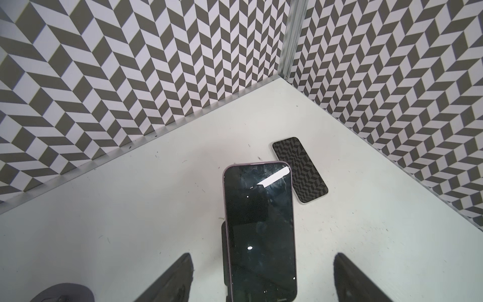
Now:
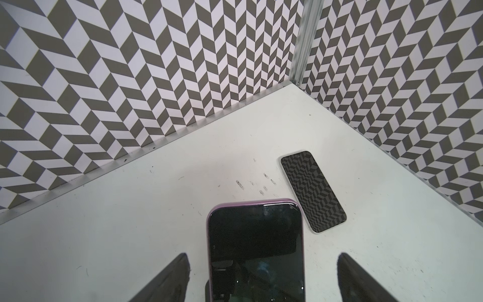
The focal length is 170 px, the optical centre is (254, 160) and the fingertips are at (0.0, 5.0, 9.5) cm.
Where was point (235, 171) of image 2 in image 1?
[232, 154]
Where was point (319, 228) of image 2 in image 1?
[305, 200]
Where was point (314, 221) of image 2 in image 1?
[301, 194]
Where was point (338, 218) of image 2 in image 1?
[320, 192]
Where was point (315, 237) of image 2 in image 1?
[302, 207]
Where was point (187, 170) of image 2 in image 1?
[188, 154]
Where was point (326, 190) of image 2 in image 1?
[308, 165]
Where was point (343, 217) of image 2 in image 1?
[325, 190]
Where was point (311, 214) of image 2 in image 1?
[298, 189]
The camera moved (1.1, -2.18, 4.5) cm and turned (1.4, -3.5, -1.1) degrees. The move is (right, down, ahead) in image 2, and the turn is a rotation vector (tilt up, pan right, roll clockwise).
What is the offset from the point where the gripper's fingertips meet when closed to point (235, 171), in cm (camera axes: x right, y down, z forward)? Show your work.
In image 1: (232, 154)
Lens distortion: small, but non-square pixels can throw off triangulation
Estimated depth: about 33.3 cm
Right of the camera: about -3.9 cm
Down from the camera: about 1.9 cm
Offset = (right, down, depth) - fingertips = (-3.9, 1.9, 33.3) - (0.0, 5.0, 9.5) = (-3.9, -3.1, 23.8) cm
Is that point where the fingertips would close? no
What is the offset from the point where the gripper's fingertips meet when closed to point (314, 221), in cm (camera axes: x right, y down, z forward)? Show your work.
In image 1: (301, 194)
Lens distortion: small, but non-square pixels can throw off triangulation
Estimated depth: about 28.8 cm
Right of the camera: about 10.0 cm
Down from the camera: about 9.5 cm
Offset = (right, down, depth) - fingertips = (10.0, 9.5, 28.8) - (0.0, 5.0, 9.5) = (10.0, 4.5, 19.3) cm
Is that point where the fingertips would close? no
